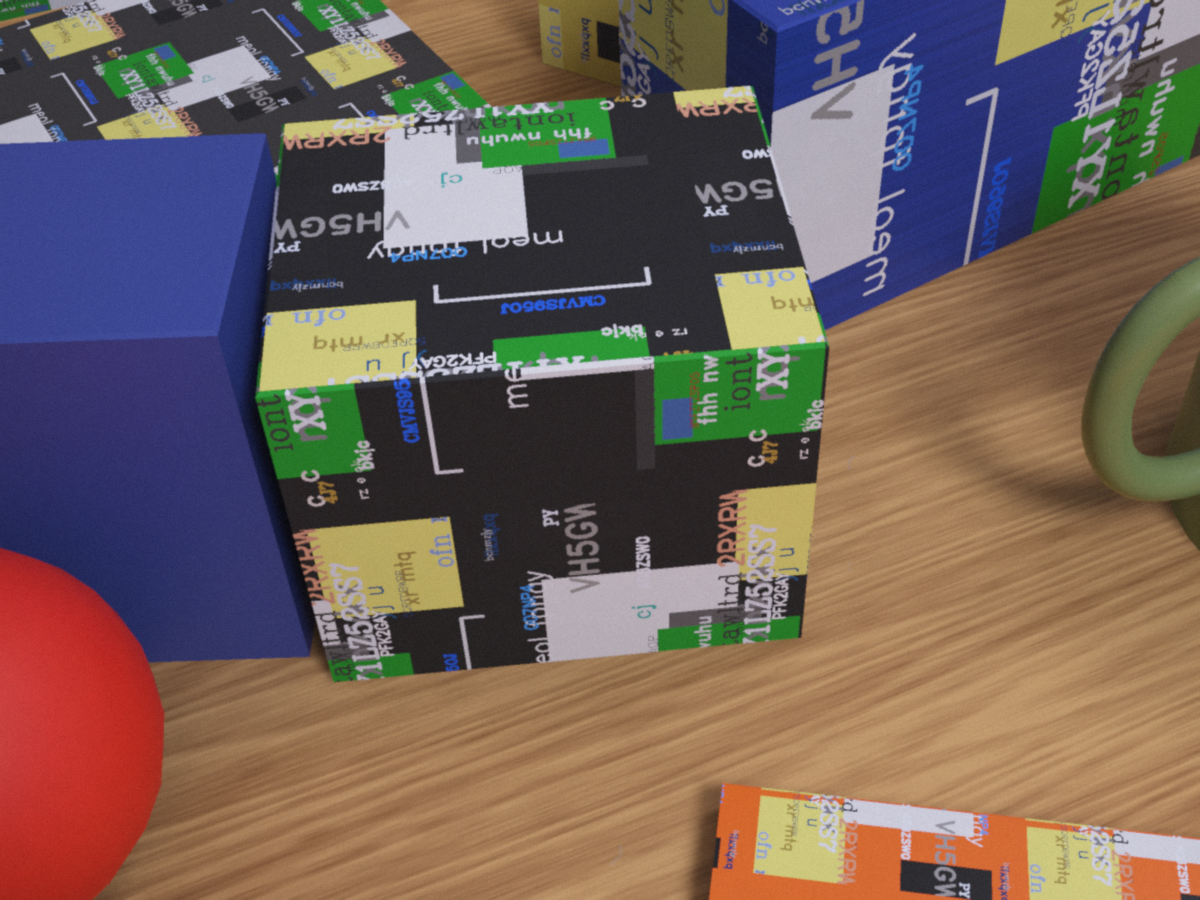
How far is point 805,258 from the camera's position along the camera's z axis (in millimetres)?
384

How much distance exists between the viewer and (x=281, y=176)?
316 mm

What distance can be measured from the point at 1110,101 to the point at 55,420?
0.945 ft

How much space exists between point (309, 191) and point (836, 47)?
0.123m

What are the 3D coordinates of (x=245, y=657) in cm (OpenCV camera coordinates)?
(-7.9, 4.6, 33.8)

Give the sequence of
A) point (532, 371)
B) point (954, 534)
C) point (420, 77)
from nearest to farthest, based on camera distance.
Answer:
point (532, 371), point (954, 534), point (420, 77)

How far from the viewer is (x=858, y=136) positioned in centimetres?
36.7

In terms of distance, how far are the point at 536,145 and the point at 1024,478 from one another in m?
0.144

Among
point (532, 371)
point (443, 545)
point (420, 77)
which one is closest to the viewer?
point (532, 371)

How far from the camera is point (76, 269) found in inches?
11.15

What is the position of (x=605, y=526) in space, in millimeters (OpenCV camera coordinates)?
(1, 15, 304)

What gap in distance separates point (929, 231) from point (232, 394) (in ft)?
0.675

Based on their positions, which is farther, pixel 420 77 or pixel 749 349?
pixel 420 77

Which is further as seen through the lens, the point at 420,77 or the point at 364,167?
the point at 420,77

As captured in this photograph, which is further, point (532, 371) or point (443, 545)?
point (443, 545)

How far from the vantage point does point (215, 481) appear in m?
0.297

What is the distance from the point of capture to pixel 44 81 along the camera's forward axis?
44.7 centimetres

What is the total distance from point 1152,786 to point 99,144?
25.1cm

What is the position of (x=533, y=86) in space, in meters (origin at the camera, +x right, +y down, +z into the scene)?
(-0.022, -0.119, 0.497)

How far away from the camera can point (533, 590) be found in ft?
1.038

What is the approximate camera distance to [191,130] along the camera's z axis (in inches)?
16.79

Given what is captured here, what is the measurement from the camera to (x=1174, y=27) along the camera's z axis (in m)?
0.410

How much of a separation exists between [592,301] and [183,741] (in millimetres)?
132
